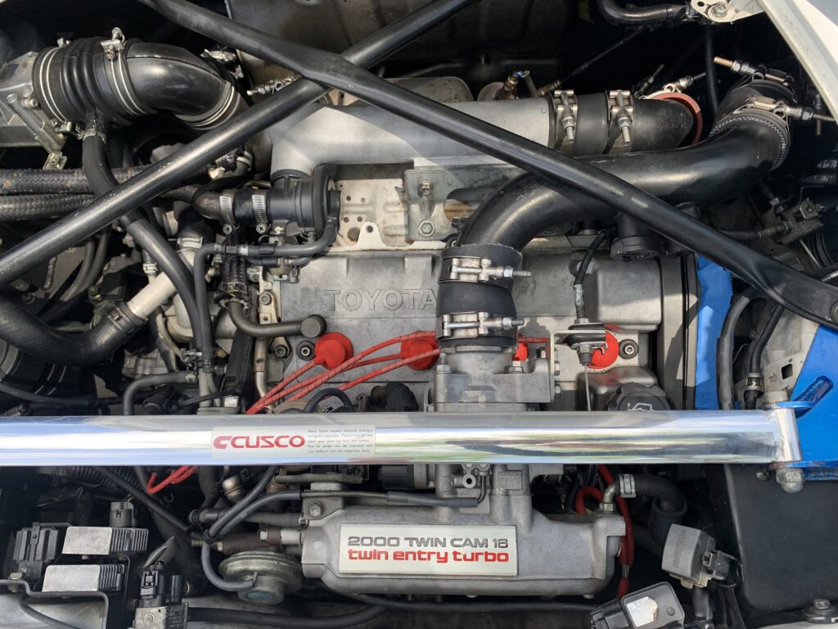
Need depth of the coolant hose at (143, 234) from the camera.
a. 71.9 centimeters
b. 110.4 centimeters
a. 71.9 centimeters

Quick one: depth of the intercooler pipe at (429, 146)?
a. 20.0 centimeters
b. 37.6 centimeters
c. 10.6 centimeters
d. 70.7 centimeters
d. 70.7 centimeters

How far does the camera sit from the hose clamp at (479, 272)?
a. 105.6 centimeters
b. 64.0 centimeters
b. 64.0 centimeters

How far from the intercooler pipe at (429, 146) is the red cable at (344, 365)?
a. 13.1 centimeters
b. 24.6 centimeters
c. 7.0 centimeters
b. 24.6 centimeters

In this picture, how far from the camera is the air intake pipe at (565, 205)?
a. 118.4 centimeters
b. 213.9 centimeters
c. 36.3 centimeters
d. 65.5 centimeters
d. 65.5 centimeters

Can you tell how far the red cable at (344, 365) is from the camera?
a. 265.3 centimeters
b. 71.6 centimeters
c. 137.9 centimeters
b. 71.6 centimeters

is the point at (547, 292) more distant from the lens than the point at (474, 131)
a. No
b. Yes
b. Yes

